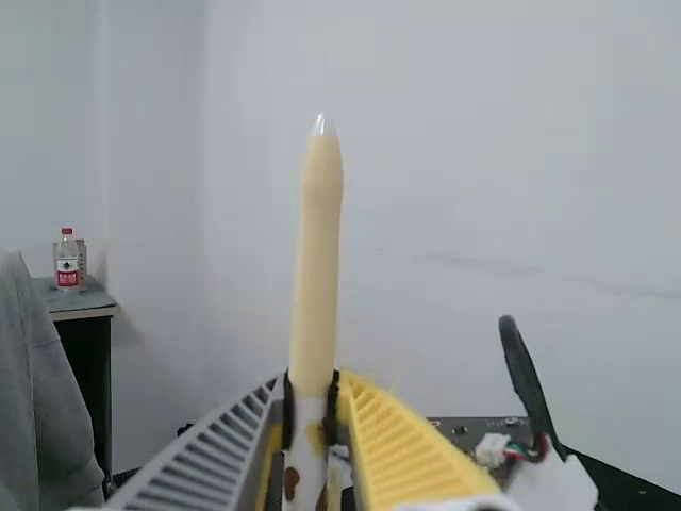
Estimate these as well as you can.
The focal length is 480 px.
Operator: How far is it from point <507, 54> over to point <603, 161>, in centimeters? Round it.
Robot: Approx. 21 cm.
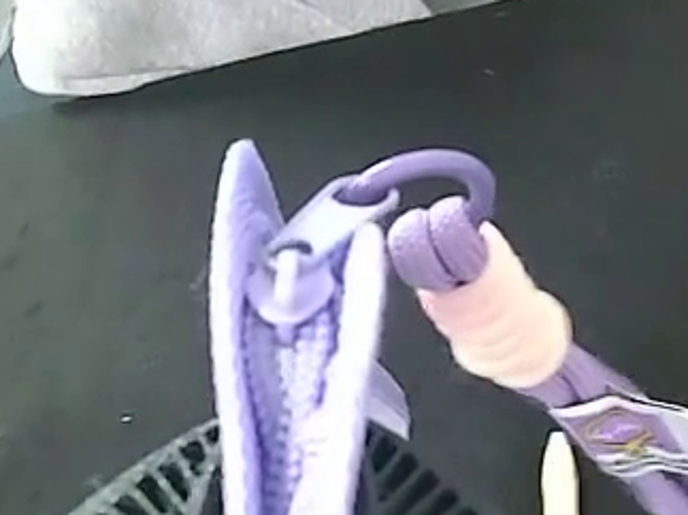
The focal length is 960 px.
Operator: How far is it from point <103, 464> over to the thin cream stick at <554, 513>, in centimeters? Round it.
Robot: Approx. 20 cm.
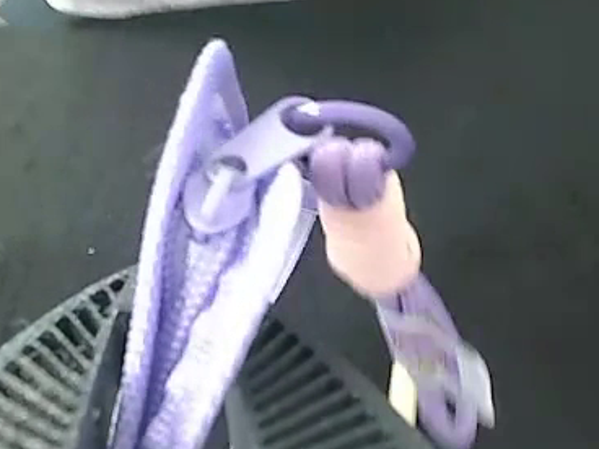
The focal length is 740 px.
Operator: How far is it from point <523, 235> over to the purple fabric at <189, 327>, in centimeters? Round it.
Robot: Approx. 28 cm.
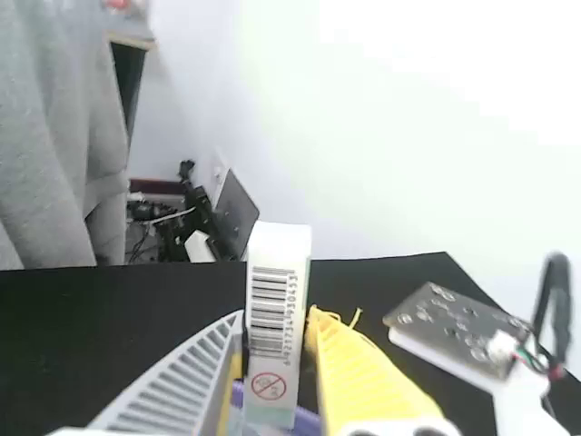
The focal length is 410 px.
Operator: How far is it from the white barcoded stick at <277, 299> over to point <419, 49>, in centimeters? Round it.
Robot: Approx. 79 cm.
